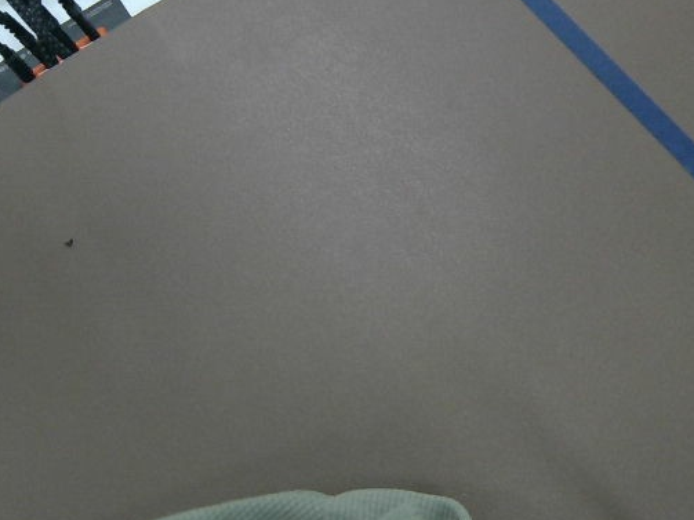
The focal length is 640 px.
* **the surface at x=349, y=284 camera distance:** 24 cm.
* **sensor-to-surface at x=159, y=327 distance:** 25 cm.
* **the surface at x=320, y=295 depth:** 24 cm.
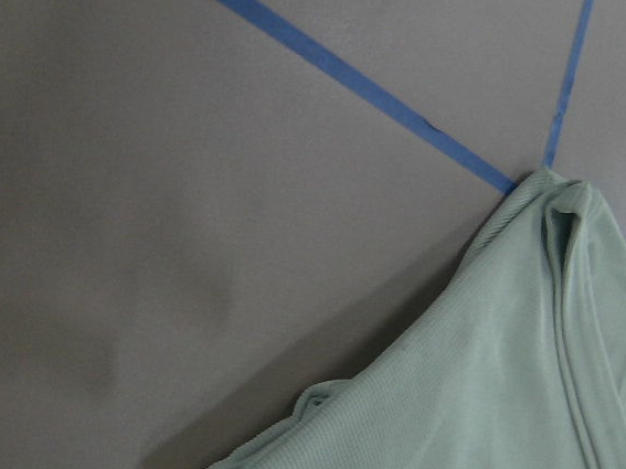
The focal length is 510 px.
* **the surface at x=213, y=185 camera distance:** 20 cm.
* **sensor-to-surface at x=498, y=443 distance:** 31 cm.
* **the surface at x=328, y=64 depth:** 23 cm.
